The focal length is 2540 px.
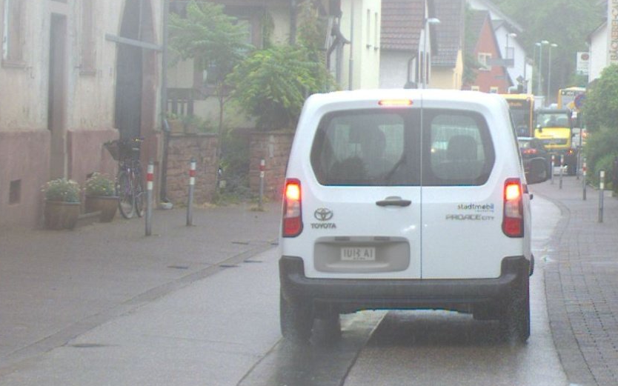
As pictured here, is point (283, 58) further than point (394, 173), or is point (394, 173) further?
point (283, 58)

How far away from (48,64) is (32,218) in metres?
2.05

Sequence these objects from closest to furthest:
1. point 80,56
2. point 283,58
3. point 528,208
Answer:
1. point 528,208
2. point 80,56
3. point 283,58

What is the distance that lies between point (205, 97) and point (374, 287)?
3400 centimetres

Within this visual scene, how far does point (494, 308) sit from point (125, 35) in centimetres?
1988

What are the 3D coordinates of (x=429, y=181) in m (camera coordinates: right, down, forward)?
(0.82, -0.07, 17.31)

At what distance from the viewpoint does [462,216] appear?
1721 centimetres

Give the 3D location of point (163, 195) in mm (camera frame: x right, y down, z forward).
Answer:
(-2107, 44, 36851)

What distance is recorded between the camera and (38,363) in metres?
15.5

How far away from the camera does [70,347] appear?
1686 cm

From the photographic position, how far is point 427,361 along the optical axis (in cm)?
1650

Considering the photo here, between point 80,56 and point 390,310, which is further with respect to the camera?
point 80,56

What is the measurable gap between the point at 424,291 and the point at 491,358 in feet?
2.11

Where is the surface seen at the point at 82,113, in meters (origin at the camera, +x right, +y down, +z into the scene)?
(-3.02, -1.05, 33.94)

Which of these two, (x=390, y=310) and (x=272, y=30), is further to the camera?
(x=272, y=30)

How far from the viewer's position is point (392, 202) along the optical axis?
1726 centimetres

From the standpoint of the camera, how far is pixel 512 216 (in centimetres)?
1722

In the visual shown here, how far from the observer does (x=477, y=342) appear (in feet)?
57.1

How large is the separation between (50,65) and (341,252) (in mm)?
14757

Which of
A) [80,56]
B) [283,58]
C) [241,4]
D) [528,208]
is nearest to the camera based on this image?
[528,208]

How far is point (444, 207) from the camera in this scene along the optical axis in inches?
677

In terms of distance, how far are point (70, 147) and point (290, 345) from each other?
15.4 meters

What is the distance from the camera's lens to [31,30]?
102 feet
